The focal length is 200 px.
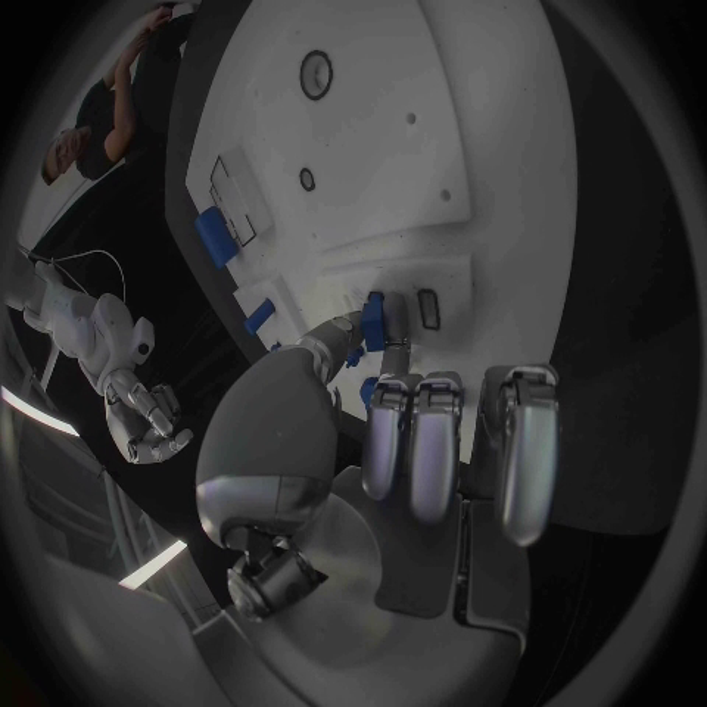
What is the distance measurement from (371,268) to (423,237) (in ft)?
0.117

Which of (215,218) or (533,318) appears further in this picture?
(215,218)

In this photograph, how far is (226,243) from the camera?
196mm

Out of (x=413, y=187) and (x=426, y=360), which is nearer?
(x=413, y=187)

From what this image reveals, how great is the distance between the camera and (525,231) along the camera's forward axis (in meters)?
0.065

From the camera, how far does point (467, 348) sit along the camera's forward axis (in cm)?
11.2

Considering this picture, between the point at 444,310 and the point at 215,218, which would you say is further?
the point at 215,218

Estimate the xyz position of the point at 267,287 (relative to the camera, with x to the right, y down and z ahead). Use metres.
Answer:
(-0.101, -0.061, 0.205)

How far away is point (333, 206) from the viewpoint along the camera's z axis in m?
0.106

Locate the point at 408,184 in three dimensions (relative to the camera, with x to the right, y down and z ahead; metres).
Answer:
(0.024, -0.063, 0.077)

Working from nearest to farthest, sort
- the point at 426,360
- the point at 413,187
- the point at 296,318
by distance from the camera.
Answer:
the point at 413,187 → the point at 426,360 → the point at 296,318

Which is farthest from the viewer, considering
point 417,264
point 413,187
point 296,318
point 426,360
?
point 296,318

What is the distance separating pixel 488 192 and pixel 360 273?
8.4 cm

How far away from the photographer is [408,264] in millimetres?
104

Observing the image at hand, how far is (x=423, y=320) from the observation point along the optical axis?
0.119 meters

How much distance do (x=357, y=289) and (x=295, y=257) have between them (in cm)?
7.1

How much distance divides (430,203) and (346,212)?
0.049 meters

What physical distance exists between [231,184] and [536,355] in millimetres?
245

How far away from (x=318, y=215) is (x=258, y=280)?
0.156m

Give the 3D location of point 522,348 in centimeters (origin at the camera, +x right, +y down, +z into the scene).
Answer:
(10.0, -0.3, 9.6)

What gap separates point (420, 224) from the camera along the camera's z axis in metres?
0.086

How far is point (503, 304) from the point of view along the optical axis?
9.0 cm

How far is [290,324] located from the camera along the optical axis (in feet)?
0.732
